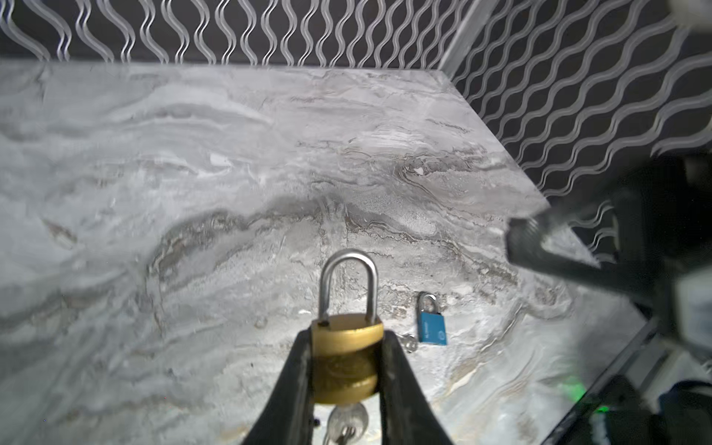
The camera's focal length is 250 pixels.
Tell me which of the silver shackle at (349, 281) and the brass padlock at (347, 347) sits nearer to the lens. the brass padlock
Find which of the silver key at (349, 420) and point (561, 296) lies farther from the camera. point (561, 296)
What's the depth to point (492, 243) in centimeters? 45.2 cm
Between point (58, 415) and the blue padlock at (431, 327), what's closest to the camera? point (58, 415)
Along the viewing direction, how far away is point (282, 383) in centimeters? 6.4 cm
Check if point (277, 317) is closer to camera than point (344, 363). no
